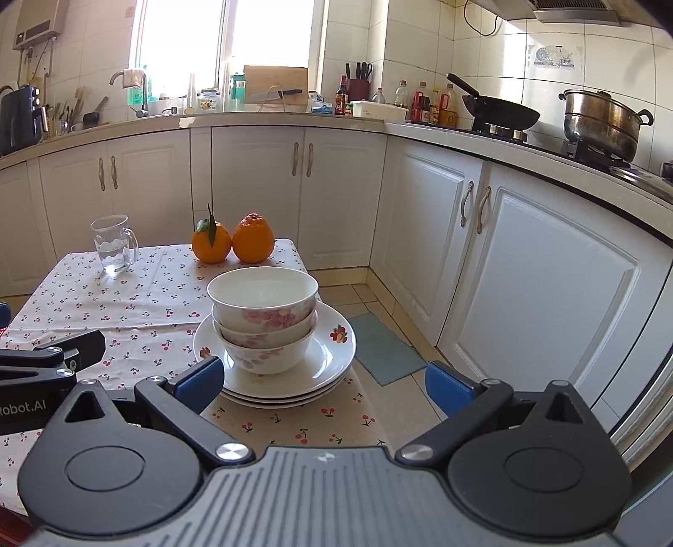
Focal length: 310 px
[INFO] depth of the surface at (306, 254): 1.47 m
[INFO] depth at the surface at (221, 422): 0.28 m
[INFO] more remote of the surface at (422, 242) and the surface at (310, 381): the surface at (422, 242)
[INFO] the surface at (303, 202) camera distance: 1.33 m
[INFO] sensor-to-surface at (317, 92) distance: 1.47 m
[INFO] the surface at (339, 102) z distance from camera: 1.48 m
